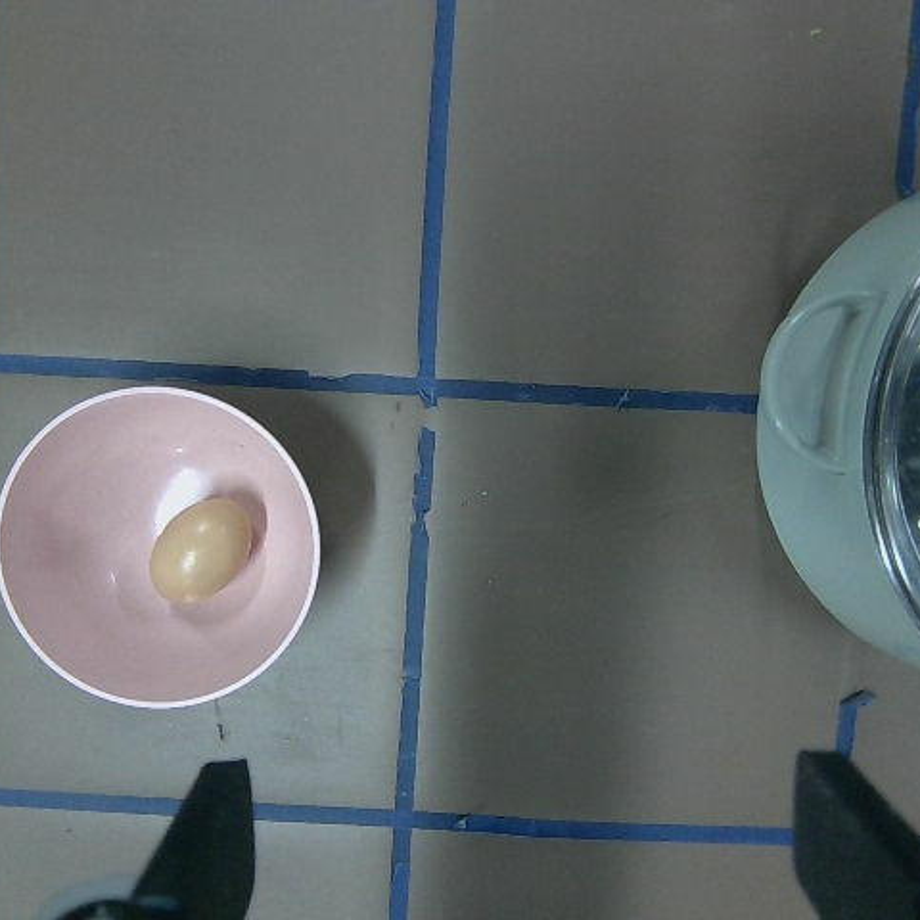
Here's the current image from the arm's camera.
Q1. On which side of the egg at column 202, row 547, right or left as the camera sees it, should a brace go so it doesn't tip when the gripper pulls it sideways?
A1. right

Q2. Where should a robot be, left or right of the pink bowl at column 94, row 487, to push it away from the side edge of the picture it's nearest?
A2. left

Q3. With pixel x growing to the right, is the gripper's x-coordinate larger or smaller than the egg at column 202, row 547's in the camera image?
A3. larger

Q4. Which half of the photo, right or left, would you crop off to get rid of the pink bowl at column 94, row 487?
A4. left

